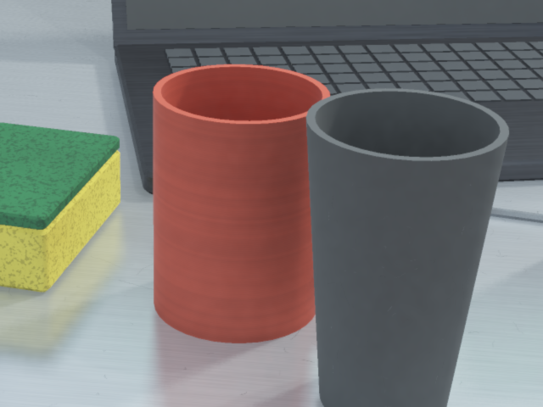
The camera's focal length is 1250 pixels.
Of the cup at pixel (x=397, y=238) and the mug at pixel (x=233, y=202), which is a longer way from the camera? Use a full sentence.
Checking the cup at pixel (x=397, y=238) against the mug at pixel (x=233, y=202), the farther from the camera turns out to be the mug.
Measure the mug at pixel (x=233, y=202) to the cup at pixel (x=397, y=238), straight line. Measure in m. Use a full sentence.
Measured point to point, the mug at pixel (x=233, y=202) and the cup at pixel (x=397, y=238) are 0.088 metres apart.
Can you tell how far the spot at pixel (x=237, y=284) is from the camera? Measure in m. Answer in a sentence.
The distance from the camera to the spot at pixel (x=237, y=284) comes out to 0.490 metres.
